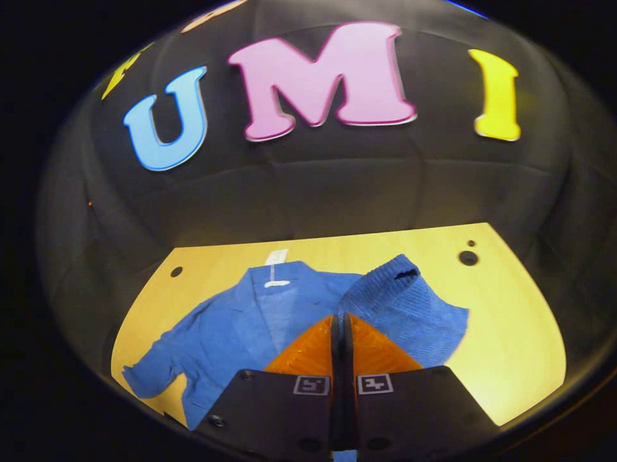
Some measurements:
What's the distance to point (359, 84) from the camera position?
It's 27.2 cm away.
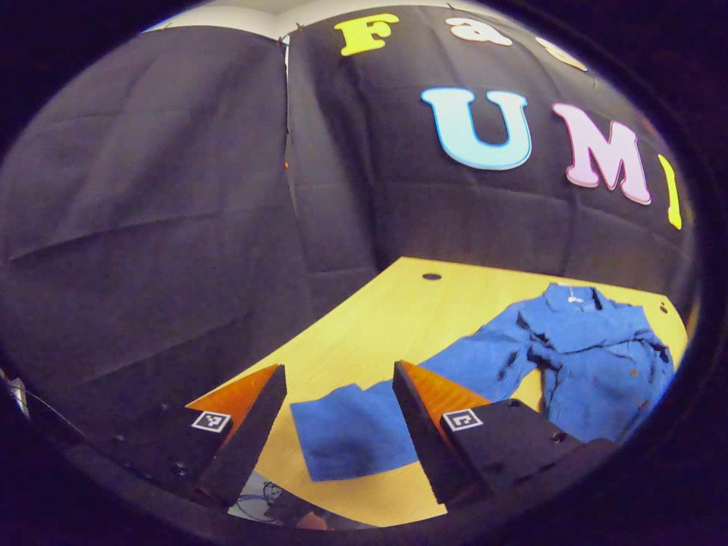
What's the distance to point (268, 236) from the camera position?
It's 67.5 cm away.
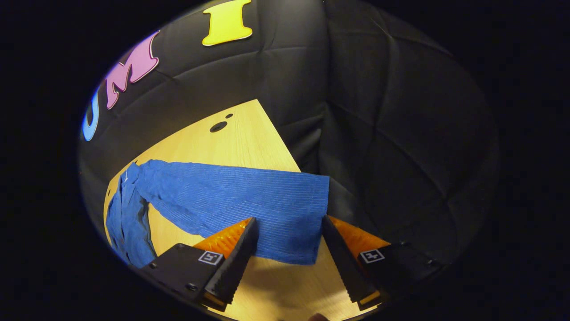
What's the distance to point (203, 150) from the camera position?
It's 27.2 cm away.
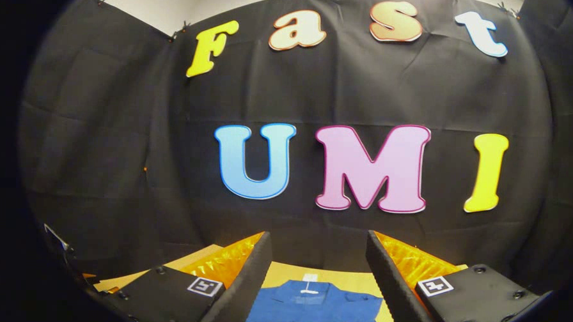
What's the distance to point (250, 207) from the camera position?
It's 75.5 cm away.
